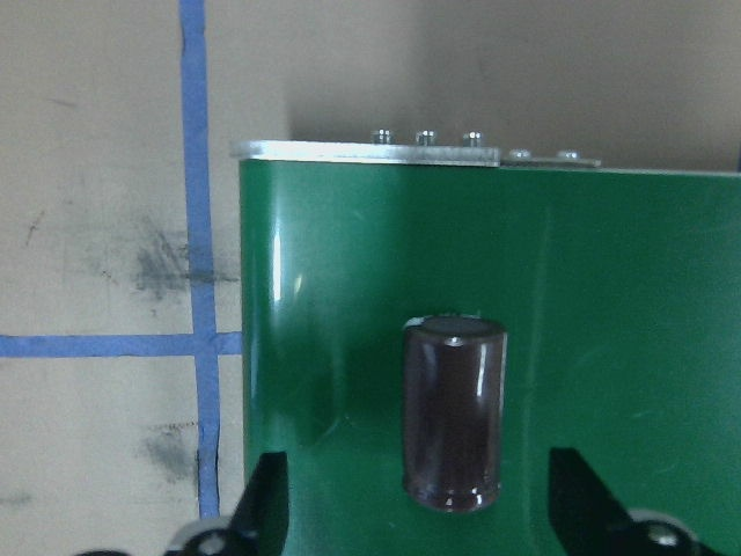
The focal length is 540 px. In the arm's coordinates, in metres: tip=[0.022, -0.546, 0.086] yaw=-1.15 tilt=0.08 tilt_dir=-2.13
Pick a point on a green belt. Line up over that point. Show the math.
Green belt: at (624, 301)
Going straight down, the gripper lands at: (410, 453)
Gap right in the image ~ 0.072 m
Gap up in the image ~ 0.046 m
Image right, in the arm's axes = (cos(yaw), sin(yaw)) = (cos(-1.15), sin(-1.15)) = (0.408, -0.913)
Image up, in the arm's axes = (-sin(yaw), cos(yaw)) = (0.913, 0.408)
Move = gap right * image right + gap up * image up = 0.072 * (0.408, -0.913) + 0.046 * (0.913, 0.408) = (0.071, -0.047) m
New position = tip + move = (0.022, -0.546) + (0.071, -0.047) = (0.093, -0.593) m
Distance to move = sqrt(0.071**2 + (-0.047)**2) = 0.085 m
Lined up before moving (within 0.02 m)? 0.085 >= 0.02, so no
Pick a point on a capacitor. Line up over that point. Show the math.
Capacitor: at (454, 414)
Going straight down, the gripper lands at: (410, 453)
Gap right in the image ~ 0.013 m
Gap up in the image ~ 0.015 m
Image right, in the arm's axes = (cos(yaw), sin(yaw)) = (cos(-1.15), sin(-1.15)) = (0.408, -0.913)
Image up, in the arm's axes = (-sin(yaw), cos(yaw)) = (0.913, 0.408)
Move = gap right * image right + gap up * image up = 0.013 * (0.408, -0.913) + 0.015 * (0.913, 0.408) = (0.019, -0.006) m
New position = tip + move = (0.022, -0.546) + (0.019, -0.006) = (0.041, -0.552) m
Distance to move = sqrt(0.019**2 + (-0.006)**2) = 0.01992 m
Lined up before moving (within 0.02 m)? 0.01992 < 0.02, so yes
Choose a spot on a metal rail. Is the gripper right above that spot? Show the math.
Metal rail: at (381, 150)
Going straight down, the gripper lands at: (410, 453)
Gap right in the image ~ -0.008 m
Gap up in the image ~ 0.095 m
Image right, in the arm's axes = (cos(yaw), sin(yaw)) = (cos(-1.15), sin(-1.15)) = (0.408, -0.913)
Image up, in the arm's axes = (-sin(yaw), cos(yaw)) = (0.913, 0.408)
Move = gap right * image right + gap up * image up = -0.008 * (0.408, -0.913) + 0.095 * (0.913, 0.408) = (0.083, 0.046) m
New position = tip + move = (0.022, -0.546) + (0.083, 0.046) = (0.105, -0.500) m
Distance to move = sqrt(0.083**2 + 0.046**2) = 0.095 m
Lined up (within 0.02 m)? 0.095 >= 0.02, so no
